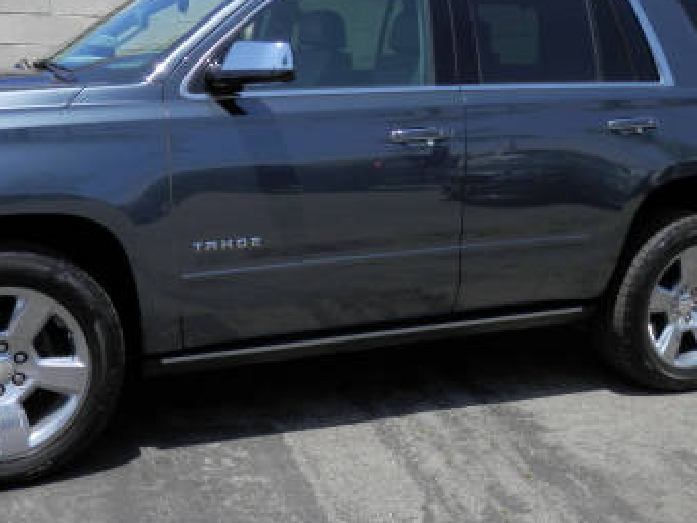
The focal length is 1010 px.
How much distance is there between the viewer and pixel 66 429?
11.2ft

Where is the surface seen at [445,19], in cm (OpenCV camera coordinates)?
(38, -96, 401)

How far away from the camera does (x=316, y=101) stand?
12.0 feet

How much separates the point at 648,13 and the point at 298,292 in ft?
6.84

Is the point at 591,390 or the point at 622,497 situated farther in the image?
the point at 591,390

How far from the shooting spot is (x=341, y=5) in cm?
383

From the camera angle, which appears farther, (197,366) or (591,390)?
(591,390)

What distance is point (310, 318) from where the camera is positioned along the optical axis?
380cm

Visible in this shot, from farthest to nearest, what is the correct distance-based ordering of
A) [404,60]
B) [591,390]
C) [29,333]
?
1. [591,390]
2. [404,60]
3. [29,333]

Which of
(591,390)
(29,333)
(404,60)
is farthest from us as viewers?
(591,390)

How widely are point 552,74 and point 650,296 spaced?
1087 mm

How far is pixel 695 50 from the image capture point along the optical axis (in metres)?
4.59

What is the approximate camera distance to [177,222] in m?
3.42

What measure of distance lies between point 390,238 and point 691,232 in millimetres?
1525

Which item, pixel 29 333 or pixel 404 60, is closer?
pixel 29 333

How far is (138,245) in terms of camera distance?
339cm

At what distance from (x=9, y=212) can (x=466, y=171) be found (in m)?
1.73

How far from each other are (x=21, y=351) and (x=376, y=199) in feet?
4.52

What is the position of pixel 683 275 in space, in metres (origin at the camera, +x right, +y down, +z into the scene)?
(1.48, 0.06, 4.65)

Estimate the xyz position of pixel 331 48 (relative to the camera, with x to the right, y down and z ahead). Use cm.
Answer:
(-6, -80, 375)

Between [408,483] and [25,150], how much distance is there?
5.69ft

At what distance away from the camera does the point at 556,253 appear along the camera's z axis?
4.25 metres

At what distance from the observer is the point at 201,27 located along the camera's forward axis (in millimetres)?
3565
